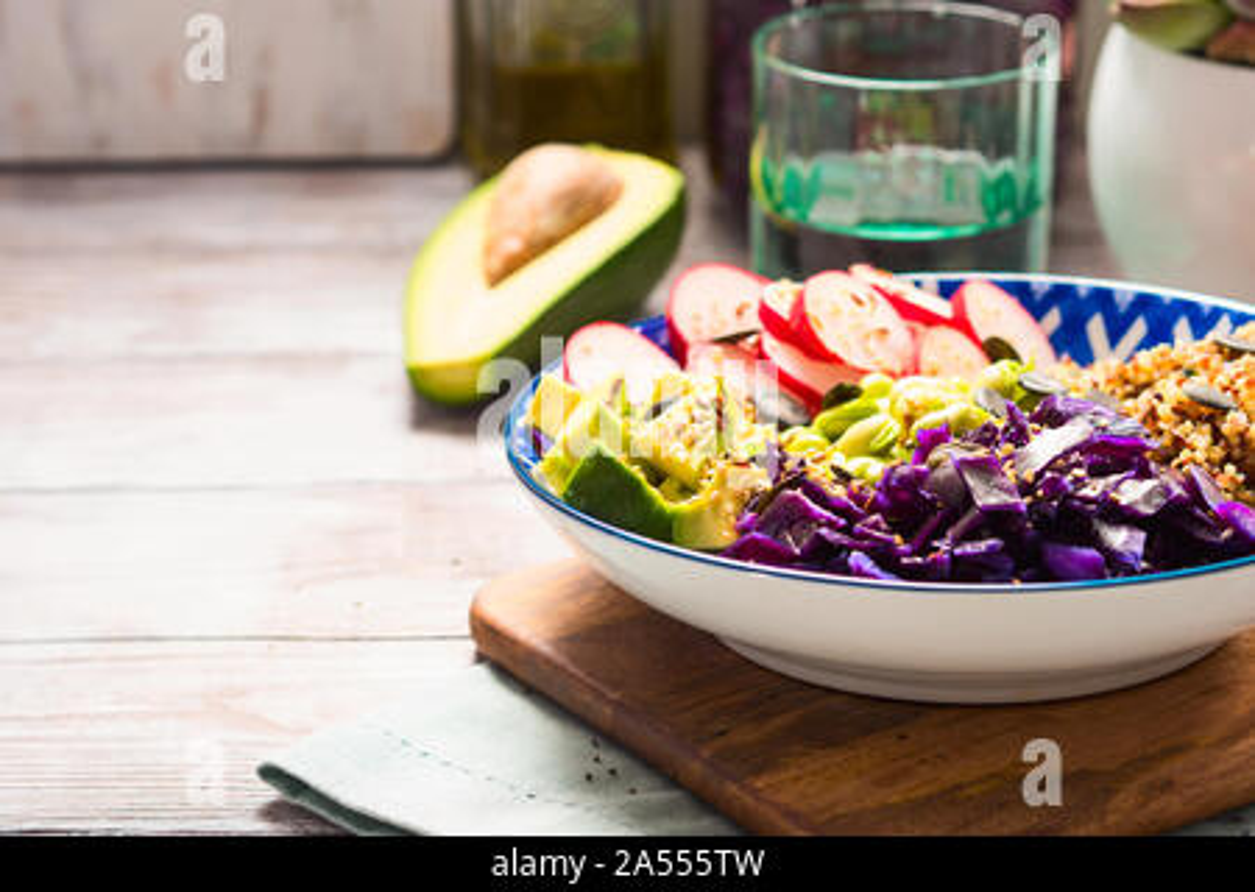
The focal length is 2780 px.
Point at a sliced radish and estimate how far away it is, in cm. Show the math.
Pixel: (854, 324)
Opposite edges: (804, 291), (913, 363)
Size in pixels = sqrt((913 - 804)^2 + (363 - 291)^2) = 131 px
Real size ≈ 3.3 cm
Depth = focal length * real size / size in pixels = 2780 * 3.3 / 131 = 70.0 cm
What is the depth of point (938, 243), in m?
0.837
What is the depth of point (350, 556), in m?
0.751
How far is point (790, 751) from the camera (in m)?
0.632
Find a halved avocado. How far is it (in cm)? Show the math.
Pixel: (539, 285)
Opposite edges: (405, 352), (681, 199)
Size in pixels = sqrt((681 - 405)^2 + (352 - 199)^2) = 316 px
Real size ≈ 9.7 cm
Depth = focal length * real size / size in pixels = 2780 * 9.7 / 316 = 85.3 cm
